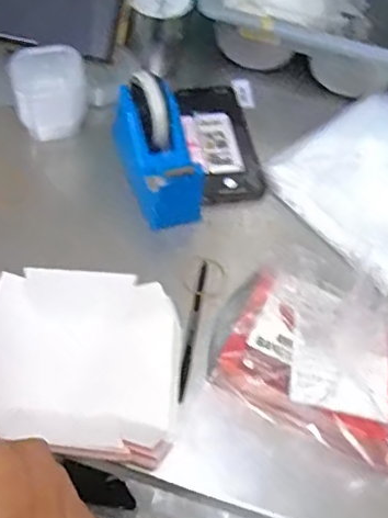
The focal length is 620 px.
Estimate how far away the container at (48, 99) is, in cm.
71.3
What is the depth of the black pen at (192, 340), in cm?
59.7
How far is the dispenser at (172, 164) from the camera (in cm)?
66.1
